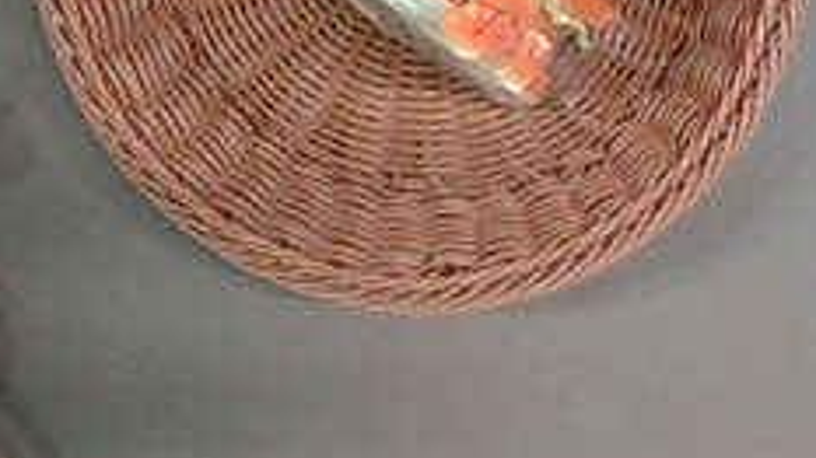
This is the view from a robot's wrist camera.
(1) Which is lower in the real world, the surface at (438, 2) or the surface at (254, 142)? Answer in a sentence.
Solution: The one that's lower is the surface at (254, 142).
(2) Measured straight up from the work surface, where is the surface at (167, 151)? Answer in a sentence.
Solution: The surface at (167, 151) is 1.8in above the work surface.
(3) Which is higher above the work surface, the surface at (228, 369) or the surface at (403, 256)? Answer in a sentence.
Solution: Of the surface at (228, 369) and the surface at (403, 256), the surface at (403, 256) is higher.
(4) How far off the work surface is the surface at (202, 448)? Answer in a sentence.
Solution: Relative to the work surface, the height of the surface at (202, 448) is 0.0in.
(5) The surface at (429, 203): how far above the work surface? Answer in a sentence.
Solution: Measured up from the work surface, the surface at (429, 203) is at 0.7in.
